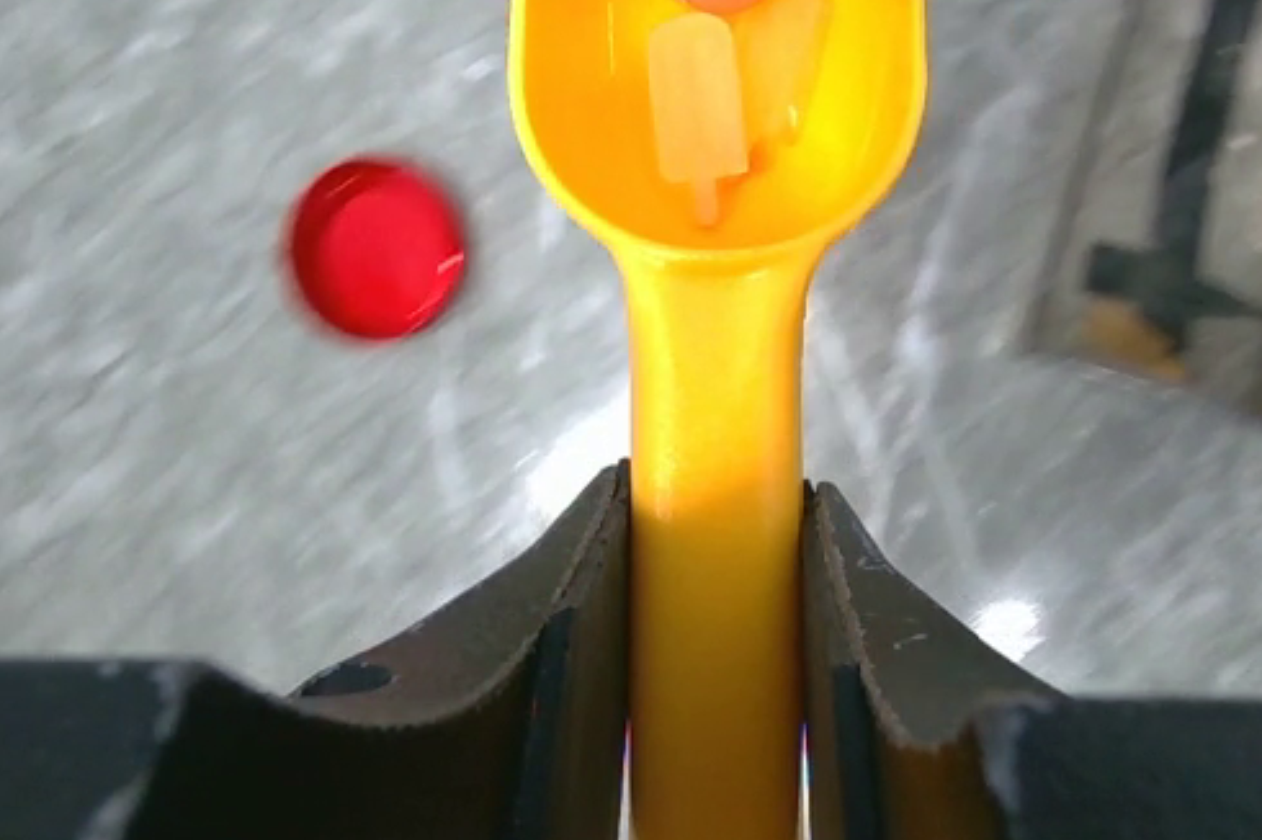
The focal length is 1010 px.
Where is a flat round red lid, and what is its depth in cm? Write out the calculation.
Location: (377, 246)
Edges: (377, 158), (377, 341)
Apparent size = 341 - 158 = 183 px
Actual size ≈ 6.4 cm
Distance from the camera = focal length · actual size / apparent size = 1010 · 6.4 / 183 = 35.3 cm
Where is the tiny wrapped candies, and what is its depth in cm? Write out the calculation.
Location: (714, 27)
Edges: (654, 121), (742, 113)
Apparent size = √((742 - 654)² + (121 - 113)²) = 88 px
Actual size ≈ 1.3 cm
Distance from the camera = focal length · actual size / apparent size = 1010 · 1.3 / 88 = 14.9 cm
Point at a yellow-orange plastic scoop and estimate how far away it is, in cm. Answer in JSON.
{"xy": [714, 400], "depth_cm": 12.9}
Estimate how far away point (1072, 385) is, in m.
0.329
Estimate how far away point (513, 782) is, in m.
0.073
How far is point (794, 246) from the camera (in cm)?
13.1
